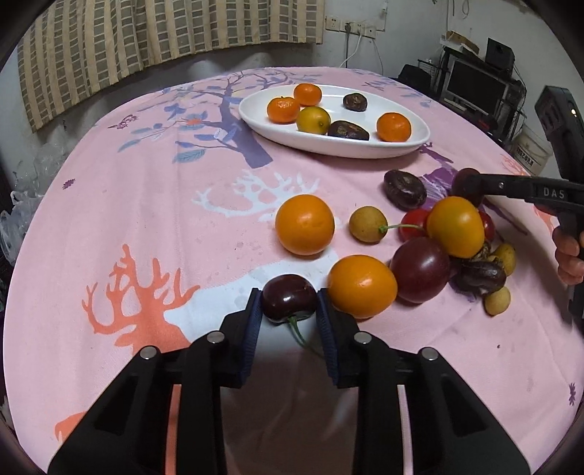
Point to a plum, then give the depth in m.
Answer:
(421,269), 0.106 m

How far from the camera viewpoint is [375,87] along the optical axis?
45.8cm

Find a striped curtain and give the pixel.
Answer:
(164, 33)

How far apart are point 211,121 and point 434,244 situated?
1.047 feet

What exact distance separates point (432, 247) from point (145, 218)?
209mm

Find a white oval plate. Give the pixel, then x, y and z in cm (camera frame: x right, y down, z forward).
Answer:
[365,147], at (6.7, -8.2, 17.9)

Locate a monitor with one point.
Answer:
[471,82]

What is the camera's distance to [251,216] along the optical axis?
0.544 feet

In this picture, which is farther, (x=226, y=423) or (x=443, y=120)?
(x=443, y=120)

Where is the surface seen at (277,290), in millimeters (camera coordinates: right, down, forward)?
(-6, 24, 108)

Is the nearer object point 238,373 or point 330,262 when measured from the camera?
point 238,373

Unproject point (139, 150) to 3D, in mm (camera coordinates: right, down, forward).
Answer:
(-201, -122, 236)

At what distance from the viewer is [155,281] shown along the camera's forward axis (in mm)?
127

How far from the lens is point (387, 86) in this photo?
1.566 ft

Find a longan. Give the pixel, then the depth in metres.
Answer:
(368, 224), 0.142 metres

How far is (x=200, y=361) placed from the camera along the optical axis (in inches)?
2.45

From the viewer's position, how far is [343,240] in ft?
0.51

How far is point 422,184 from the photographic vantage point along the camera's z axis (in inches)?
6.76

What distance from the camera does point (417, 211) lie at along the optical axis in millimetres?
144

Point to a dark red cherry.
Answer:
(289, 298)

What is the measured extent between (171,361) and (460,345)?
16.0 centimetres

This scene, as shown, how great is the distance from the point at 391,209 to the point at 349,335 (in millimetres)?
129

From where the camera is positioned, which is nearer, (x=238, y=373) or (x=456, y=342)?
(x=238, y=373)
